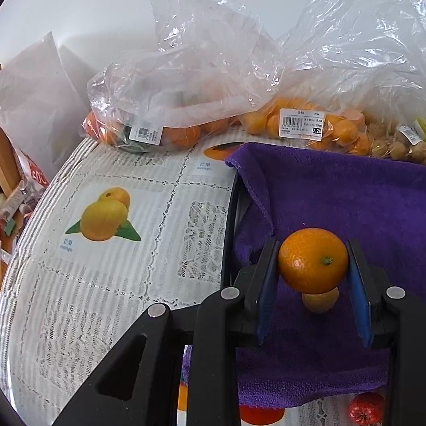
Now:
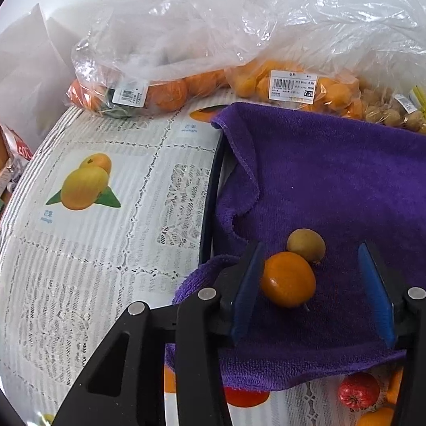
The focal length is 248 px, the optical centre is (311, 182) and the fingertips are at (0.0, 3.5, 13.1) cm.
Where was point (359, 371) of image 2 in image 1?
[368, 391]
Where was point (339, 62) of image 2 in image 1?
[345, 100]
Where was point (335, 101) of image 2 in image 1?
[342, 138]
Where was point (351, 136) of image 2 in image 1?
[358, 172]
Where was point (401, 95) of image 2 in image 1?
[405, 126]
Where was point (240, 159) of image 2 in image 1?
[254, 197]
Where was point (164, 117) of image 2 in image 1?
[179, 154]
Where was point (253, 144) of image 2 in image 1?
[266, 182]
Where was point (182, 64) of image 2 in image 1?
[196, 108]
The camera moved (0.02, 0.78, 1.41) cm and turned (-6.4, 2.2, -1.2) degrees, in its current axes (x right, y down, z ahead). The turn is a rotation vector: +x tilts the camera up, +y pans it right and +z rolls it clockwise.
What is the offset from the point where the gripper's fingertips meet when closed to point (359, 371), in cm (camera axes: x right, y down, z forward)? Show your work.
In image 1: (368, 391)
Lens distortion: too large to triangulate
Estimated depth ≈ 11.3 cm
Right of the camera ≈ 2.8 cm
Down from the camera ≈ 11.1 cm
Offset = (right, down, depth) − fingertips = (2.8, 11.1, 11.3) − (0.0, 3.5, 13.1) = (2.8, 7.6, -1.8) cm
Would closing now pinch that exact spot? no
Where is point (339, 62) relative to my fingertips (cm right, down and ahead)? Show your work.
In image 1: (345, 100)
Lens distortion: too large to triangulate
Estimated depth ≈ 24.9 cm
Right of the camera ≈ 3.1 cm
Down from the camera ≈ -13.3 cm
Offset = (right, down, depth) − fingertips = (3.1, -13.3, 24.9) − (0.0, 3.5, 13.1) = (3.1, -16.8, 11.8) cm
Would closing now pinch that exact spot? no
